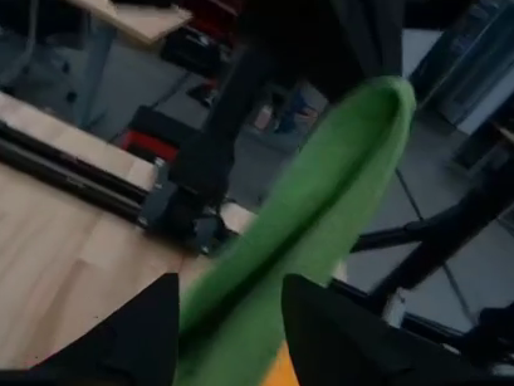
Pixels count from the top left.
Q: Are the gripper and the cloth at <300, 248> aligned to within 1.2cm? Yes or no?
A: no
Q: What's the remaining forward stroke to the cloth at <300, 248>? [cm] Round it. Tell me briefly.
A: 3cm more.
